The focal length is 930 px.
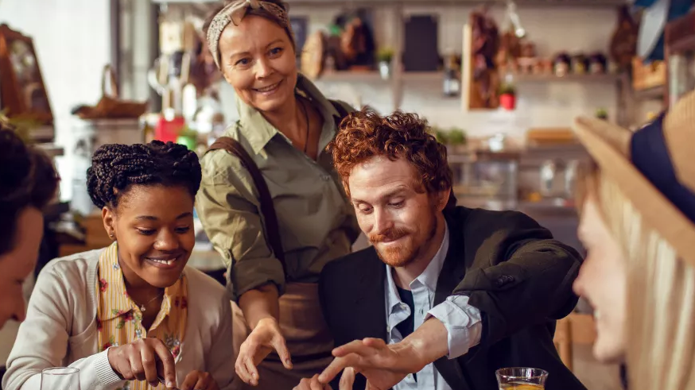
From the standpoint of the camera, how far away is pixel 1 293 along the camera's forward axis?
3.95ft

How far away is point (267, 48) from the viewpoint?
253 cm

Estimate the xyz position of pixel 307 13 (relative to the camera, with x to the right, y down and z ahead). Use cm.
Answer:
(-35, -159, 812)

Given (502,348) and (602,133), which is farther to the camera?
(502,348)

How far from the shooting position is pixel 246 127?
263 centimetres

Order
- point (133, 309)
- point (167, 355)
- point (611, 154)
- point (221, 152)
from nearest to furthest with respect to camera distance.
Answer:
1. point (611, 154)
2. point (167, 355)
3. point (133, 309)
4. point (221, 152)

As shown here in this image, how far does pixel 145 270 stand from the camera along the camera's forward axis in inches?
82.2

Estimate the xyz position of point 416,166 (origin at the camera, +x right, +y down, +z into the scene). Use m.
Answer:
(0.16, -0.07, 2.18)

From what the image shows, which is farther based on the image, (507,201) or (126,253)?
(507,201)

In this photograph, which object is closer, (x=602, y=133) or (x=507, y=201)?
(x=602, y=133)

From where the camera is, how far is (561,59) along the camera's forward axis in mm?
7929

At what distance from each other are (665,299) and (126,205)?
1.36 m

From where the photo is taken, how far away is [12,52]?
519 centimetres

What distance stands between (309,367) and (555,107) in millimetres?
6046

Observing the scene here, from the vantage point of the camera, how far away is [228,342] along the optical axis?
2.37 metres

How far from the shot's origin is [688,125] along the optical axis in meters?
1.05

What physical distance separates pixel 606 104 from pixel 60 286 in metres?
6.77

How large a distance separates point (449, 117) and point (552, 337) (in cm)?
592

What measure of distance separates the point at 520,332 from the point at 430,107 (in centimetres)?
609

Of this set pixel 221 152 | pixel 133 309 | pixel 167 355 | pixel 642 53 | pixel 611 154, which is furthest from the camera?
pixel 642 53

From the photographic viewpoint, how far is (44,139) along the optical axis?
16.8 ft

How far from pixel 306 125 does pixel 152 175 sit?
743 mm

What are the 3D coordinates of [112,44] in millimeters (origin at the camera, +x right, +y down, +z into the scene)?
(-1941, -1249, 7565)
